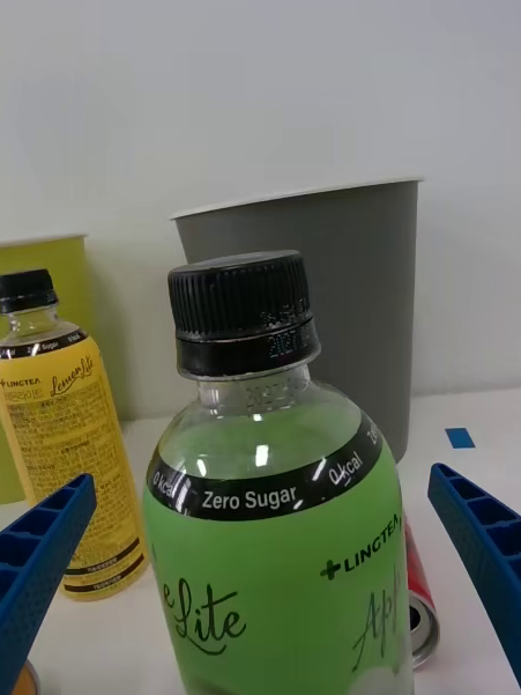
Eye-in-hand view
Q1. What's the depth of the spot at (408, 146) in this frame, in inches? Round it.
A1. Its depth is about 17 inches.

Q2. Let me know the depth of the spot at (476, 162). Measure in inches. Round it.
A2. Around 17 inches.

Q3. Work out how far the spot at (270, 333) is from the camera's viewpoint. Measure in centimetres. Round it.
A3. It's roughly 9 centimetres from the lens.

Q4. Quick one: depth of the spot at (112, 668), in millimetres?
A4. Roughly 239 millimetres.

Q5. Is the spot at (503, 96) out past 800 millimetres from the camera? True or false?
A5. False.

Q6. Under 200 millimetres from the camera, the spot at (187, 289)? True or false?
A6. True.

